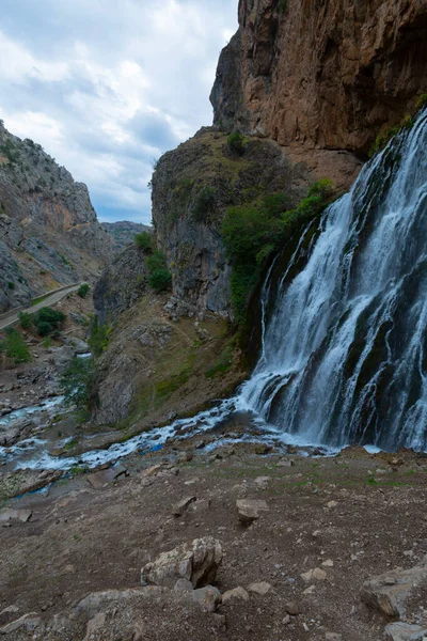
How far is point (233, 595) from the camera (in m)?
4.28
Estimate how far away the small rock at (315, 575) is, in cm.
462.9
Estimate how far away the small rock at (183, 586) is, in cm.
422.7
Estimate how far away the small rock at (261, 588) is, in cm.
450.8
